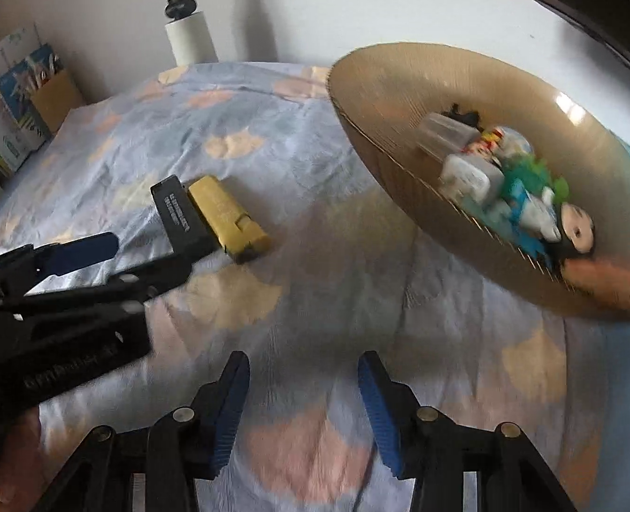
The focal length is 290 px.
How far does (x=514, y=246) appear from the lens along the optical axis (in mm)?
69

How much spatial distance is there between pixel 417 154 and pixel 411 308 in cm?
12.3

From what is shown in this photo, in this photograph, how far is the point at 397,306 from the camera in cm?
13.5

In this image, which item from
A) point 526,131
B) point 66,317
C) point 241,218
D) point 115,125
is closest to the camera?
point 66,317

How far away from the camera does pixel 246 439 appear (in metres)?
0.103

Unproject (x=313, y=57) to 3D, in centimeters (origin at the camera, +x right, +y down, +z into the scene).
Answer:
(0.2, -24.5, 29.6)

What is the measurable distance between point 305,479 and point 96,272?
0.602ft

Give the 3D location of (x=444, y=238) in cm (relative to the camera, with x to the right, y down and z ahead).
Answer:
(5.1, -0.8, 10.5)

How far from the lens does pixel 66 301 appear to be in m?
0.073

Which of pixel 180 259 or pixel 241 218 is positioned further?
pixel 241 218

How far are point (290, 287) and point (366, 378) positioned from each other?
6.2cm

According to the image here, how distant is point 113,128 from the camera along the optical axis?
0.272m

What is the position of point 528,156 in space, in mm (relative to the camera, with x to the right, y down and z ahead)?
(172, -84, 177)

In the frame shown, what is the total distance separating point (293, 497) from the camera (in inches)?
3.46

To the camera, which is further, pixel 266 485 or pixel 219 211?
pixel 219 211

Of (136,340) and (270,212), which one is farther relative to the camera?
(270,212)

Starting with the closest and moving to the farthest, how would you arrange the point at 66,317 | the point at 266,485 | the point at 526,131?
1. the point at 66,317
2. the point at 266,485
3. the point at 526,131

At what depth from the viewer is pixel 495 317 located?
12.7 cm

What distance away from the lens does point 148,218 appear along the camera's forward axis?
0.602 feet

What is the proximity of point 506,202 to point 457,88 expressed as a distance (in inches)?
5.60

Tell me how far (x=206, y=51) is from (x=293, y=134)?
16.9 cm

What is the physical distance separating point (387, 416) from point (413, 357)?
0.055 meters

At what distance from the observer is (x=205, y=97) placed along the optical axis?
9.81 inches
